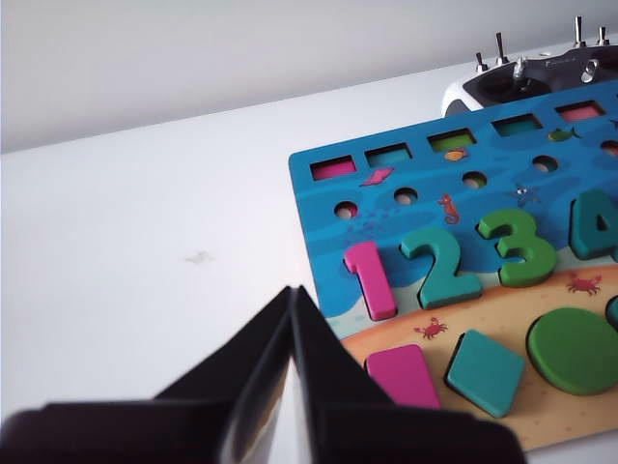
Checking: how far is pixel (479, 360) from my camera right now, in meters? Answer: I'd estimate 0.173 m.
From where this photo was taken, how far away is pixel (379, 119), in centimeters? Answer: The camera is 43.9 cm from pixel (379, 119).
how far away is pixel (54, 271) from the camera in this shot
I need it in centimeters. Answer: Approximately 30.9 cm.
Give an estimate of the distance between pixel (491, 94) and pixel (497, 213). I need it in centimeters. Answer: 13.4 cm
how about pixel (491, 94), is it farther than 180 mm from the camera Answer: yep
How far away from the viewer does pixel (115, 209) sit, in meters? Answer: 0.358 m.
